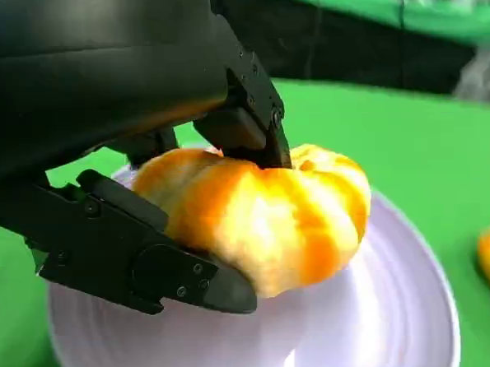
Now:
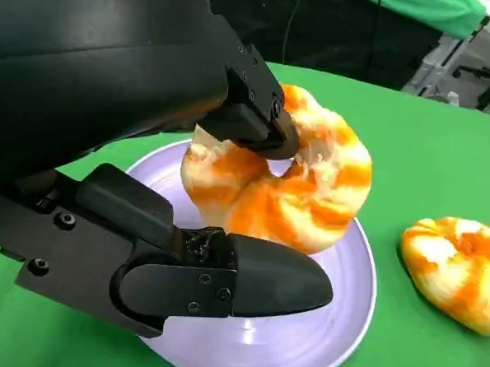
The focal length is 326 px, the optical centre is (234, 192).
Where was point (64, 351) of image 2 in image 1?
out of view
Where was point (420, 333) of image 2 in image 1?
out of view
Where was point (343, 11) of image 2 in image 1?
[365, 39]
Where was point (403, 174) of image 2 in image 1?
[462, 178]
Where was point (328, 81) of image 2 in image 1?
[355, 96]
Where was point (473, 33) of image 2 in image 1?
out of view
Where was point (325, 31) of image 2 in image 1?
[348, 61]
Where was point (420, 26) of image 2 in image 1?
[451, 44]
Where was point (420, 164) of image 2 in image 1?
[482, 168]
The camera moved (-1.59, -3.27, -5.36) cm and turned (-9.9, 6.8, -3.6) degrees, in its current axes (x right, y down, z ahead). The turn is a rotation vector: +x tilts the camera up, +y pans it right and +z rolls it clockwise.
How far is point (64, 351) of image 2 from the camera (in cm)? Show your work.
In image 1: out of view, so can't triangulate
Depth by eye ≈ 17.7 cm
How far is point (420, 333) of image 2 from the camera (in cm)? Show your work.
In image 1: out of view, so can't triangulate
Depth by eye ≈ 23.8 cm
